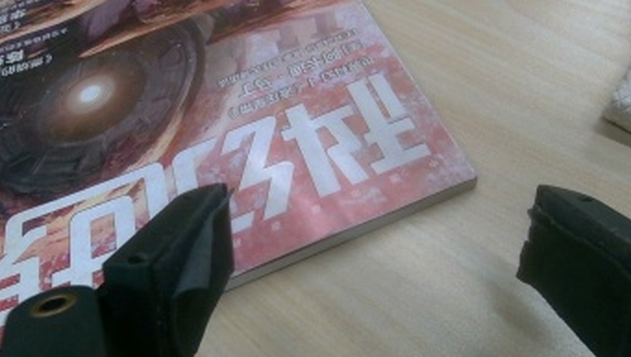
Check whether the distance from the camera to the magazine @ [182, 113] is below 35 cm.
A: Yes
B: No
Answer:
A
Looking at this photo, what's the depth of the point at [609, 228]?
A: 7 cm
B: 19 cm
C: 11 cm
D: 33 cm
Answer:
A
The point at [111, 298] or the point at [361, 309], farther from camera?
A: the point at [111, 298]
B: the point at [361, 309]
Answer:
B
